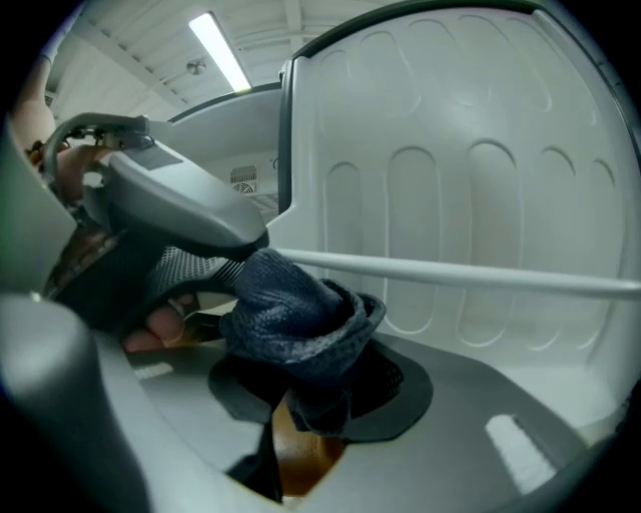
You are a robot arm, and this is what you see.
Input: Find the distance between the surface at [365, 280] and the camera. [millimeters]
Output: 137 mm.
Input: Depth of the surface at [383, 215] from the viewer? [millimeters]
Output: 116 mm.
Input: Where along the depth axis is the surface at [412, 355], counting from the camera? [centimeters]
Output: 6.0 cm.
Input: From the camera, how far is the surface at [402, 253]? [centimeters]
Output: 11.1 cm.
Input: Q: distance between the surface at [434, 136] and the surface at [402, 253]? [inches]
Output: 3.7 in.
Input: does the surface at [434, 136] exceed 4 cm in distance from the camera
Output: Yes.
